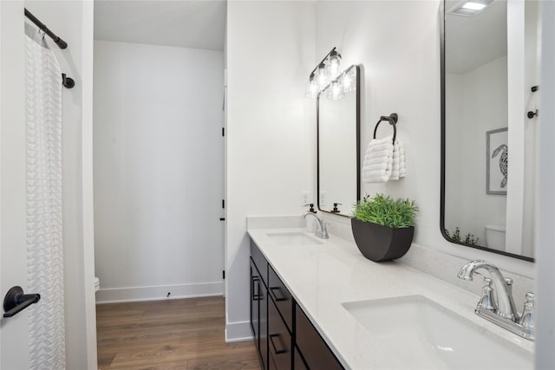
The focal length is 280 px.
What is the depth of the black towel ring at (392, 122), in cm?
138.1
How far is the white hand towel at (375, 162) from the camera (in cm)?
136.3
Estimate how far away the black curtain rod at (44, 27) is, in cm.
123.8
